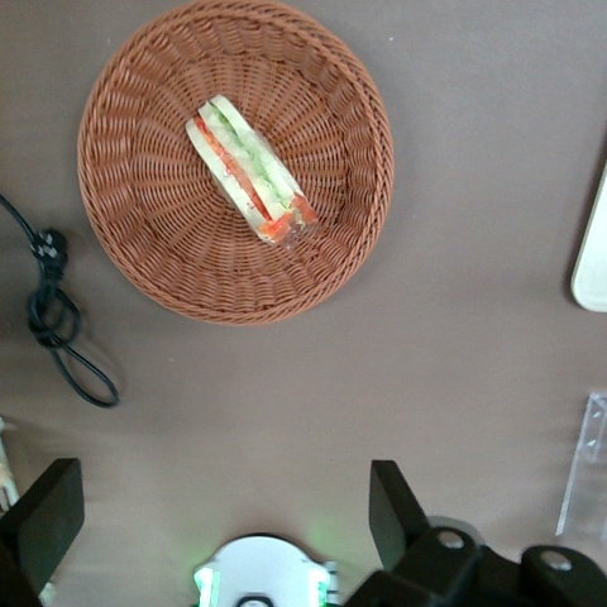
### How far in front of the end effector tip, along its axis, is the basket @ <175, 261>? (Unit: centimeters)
37.3

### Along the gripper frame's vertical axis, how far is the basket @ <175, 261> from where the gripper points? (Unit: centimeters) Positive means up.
4.4

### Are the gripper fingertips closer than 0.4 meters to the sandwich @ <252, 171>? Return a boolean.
true

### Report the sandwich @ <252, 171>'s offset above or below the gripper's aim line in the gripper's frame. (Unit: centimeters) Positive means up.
12.5

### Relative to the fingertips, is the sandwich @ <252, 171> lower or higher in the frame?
higher

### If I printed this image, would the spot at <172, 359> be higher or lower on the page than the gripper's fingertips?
higher

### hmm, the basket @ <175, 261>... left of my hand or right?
left

